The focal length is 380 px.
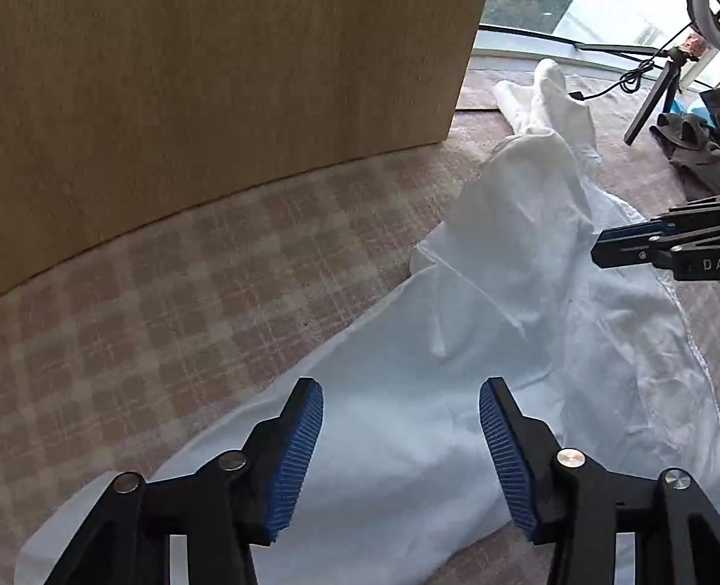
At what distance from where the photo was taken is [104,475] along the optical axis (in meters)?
0.160

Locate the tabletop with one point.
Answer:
(174, 276)

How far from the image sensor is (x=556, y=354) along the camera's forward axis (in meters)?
0.224

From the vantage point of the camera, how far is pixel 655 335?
0.235m

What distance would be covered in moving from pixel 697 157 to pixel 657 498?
56.0 cm

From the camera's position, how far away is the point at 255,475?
0.071 m

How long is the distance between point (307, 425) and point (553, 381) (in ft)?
0.608

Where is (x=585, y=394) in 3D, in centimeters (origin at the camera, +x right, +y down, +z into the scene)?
(14.5, 6.9, 21.0)

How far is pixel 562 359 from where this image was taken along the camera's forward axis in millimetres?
223

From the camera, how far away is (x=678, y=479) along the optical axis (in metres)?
0.051

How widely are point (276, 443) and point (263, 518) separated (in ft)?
0.074

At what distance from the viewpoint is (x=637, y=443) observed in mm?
194

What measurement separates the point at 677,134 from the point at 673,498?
61.5 centimetres

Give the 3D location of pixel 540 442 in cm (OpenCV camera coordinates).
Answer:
(4.1, 3.5, 7.6)

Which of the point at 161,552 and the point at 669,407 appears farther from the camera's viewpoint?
the point at 669,407

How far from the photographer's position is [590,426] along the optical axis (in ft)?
0.661

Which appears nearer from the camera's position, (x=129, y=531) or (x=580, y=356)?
(x=129, y=531)
